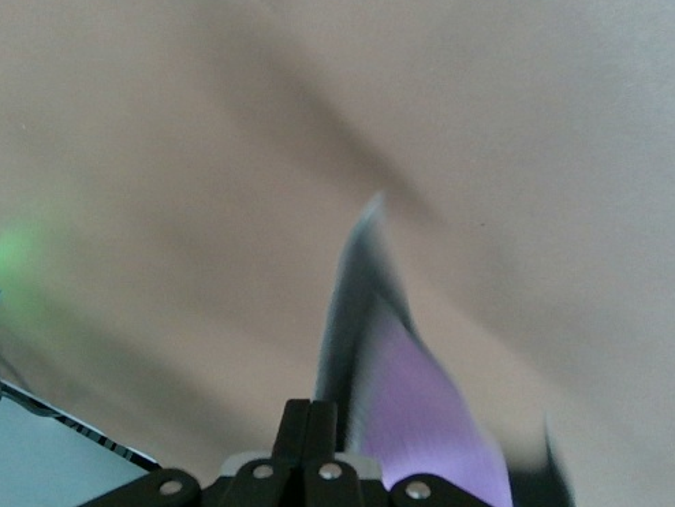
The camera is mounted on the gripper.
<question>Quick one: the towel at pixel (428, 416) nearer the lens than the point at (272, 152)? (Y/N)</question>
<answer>Y</answer>
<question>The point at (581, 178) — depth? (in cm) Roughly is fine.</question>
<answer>39 cm.</answer>
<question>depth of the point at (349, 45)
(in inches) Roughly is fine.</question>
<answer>14 in or so.</answer>
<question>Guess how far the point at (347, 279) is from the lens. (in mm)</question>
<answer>210 mm or so.</answer>
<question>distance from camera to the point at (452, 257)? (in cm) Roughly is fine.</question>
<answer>It's roughly 46 cm from the lens.</answer>
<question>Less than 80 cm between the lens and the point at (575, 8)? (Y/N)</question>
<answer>Y</answer>
